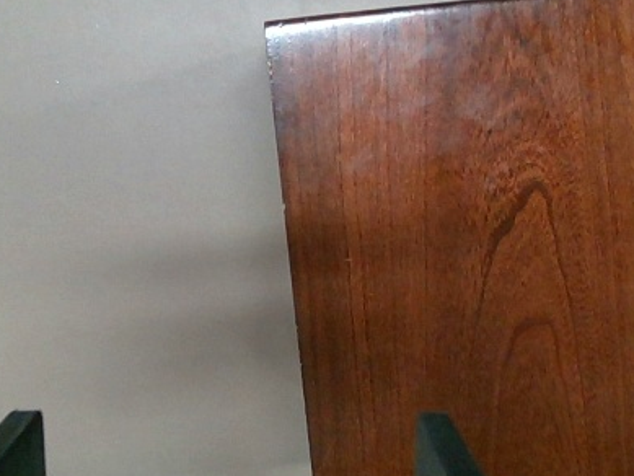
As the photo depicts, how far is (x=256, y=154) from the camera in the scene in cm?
59.2

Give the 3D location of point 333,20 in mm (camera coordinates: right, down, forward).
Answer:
(10, -130, 369)

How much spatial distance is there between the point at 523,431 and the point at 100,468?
0.44 m

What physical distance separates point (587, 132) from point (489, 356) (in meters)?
0.15

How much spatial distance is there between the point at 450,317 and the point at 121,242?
33.6 cm

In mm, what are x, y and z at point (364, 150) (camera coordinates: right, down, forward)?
(28, -54, 387)

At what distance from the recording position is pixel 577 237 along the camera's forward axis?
409mm

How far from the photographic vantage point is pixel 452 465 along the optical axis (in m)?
0.13

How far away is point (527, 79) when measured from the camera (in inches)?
15.13

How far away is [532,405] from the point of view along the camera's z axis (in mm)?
434

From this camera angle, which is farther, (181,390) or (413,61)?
(181,390)

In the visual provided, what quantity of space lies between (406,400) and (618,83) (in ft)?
0.78

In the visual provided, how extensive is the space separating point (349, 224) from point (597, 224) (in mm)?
155

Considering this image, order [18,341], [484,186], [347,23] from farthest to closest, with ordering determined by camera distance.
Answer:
[18,341]
[484,186]
[347,23]

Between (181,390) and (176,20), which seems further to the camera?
(181,390)

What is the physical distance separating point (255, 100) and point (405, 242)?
24.8 cm

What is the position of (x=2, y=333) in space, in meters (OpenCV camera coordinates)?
(-0.314, 0.095, 0.616)

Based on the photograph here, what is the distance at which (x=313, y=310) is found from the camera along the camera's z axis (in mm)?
408

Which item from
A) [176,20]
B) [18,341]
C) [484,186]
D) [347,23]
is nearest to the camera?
[347,23]

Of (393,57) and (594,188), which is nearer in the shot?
(393,57)

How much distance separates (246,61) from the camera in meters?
0.57

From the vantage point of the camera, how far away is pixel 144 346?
0.63m

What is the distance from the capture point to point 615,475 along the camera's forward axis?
0.45 m
